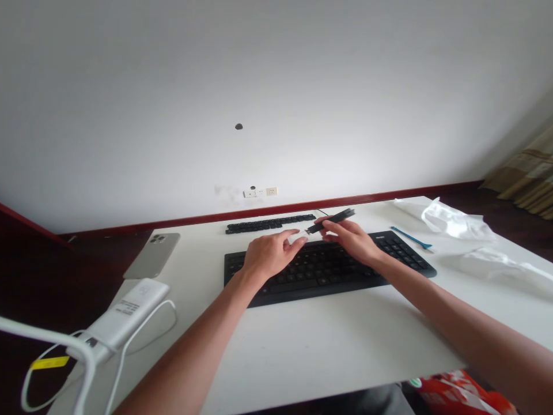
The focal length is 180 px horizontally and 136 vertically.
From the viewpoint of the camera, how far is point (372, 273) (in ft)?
1.199

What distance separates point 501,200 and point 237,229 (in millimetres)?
2350

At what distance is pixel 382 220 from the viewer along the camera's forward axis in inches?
20.90

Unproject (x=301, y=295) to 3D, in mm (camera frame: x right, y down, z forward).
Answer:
(46, 217, 338)

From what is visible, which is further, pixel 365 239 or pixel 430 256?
pixel 430 256

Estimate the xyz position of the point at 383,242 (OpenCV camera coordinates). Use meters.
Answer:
(0.253, 0.108, 0.435)

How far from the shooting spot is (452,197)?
1915 mm

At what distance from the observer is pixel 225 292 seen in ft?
0.968

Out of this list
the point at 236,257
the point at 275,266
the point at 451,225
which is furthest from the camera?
the point at 451,225

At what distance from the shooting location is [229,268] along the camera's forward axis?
1.304 ft

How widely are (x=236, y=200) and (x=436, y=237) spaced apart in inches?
48.14

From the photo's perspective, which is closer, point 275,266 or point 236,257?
point 275,266

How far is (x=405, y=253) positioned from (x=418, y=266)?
0.042 metres

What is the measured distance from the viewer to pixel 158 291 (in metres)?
0.341

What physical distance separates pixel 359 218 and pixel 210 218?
1.133 meters

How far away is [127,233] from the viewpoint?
1.507 m

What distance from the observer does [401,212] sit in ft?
1.817

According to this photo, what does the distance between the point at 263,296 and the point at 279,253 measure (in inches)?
4.40

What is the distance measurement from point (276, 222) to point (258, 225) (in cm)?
5.6

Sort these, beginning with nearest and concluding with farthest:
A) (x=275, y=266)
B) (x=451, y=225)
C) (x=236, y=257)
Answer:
(x=275, y=266), (x=236, y=257), (x=451, y=225)

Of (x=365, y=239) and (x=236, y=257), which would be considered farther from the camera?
(x=236, y=257)

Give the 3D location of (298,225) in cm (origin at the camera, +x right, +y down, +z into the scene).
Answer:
(6.3, 6.8, 52.2)

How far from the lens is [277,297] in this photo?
33.0cm
